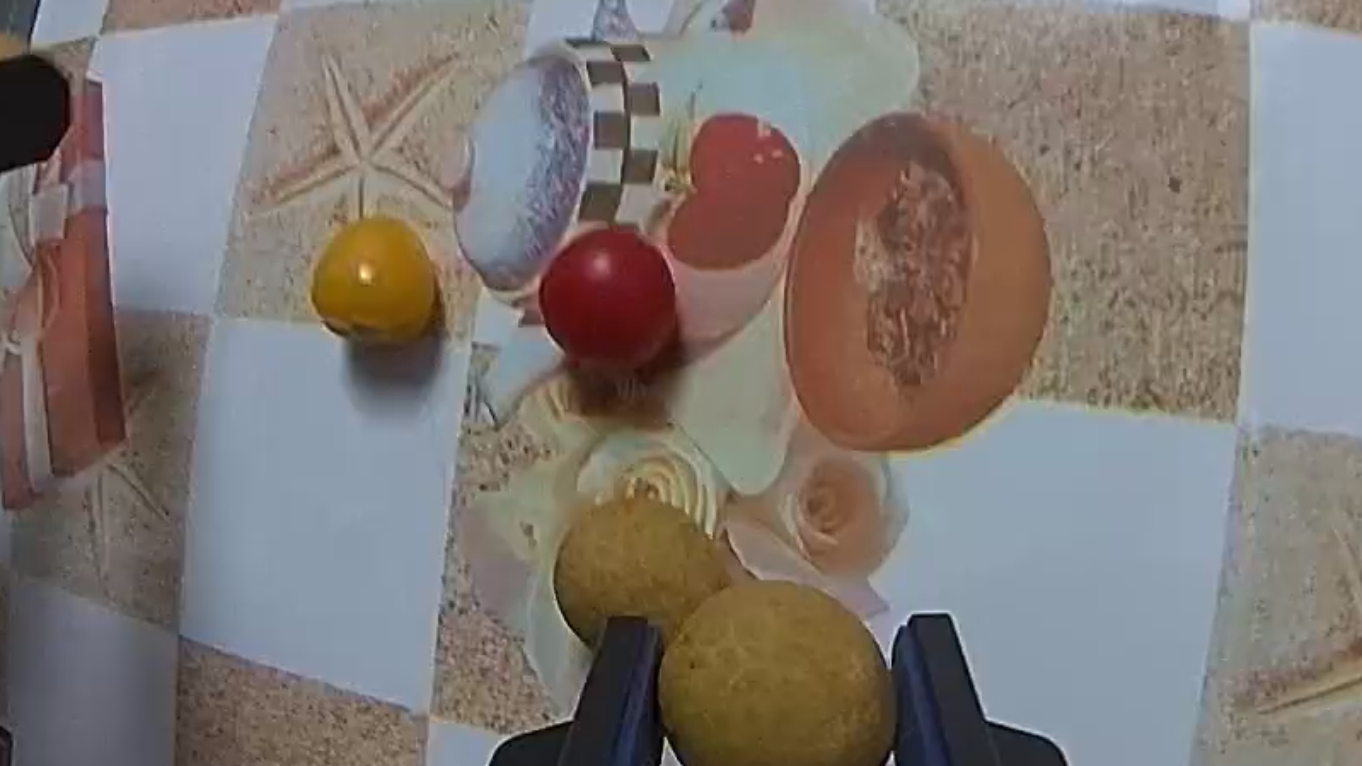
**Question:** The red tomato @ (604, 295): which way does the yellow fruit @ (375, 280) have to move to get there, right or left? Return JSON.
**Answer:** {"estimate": "right"}

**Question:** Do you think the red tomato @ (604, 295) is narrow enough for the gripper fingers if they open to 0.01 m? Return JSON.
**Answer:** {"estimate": false}

